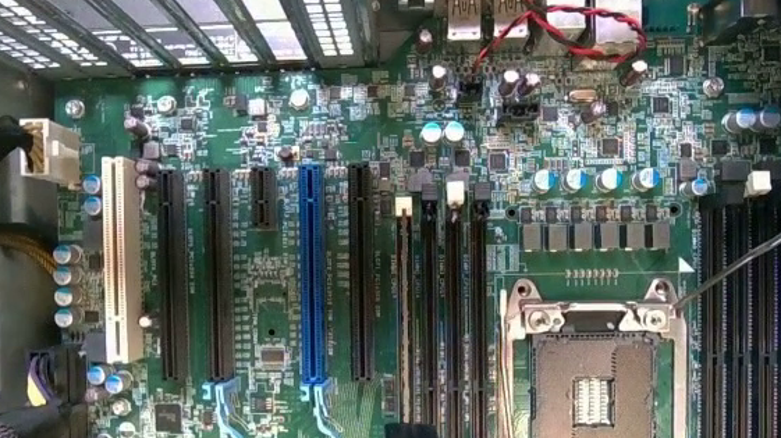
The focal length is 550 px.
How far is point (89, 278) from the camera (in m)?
0.24
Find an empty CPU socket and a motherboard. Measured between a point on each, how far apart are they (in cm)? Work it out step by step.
Empty CPU socket: at (595, 396), depth ≈ 22.8 cm
Motherboard: at (272, 294), depth ≈ 23.8 cm
Offset in the image plane ≈ 14.3 cm
Depth offset = 23.8 - 22.8 = 1.0 cm
Total distance = √(offset in the image plane² + depth offset²) = √(14.3² + 1.0²) = 14.3 cm
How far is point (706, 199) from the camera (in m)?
0.22
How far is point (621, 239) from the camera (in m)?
0.22
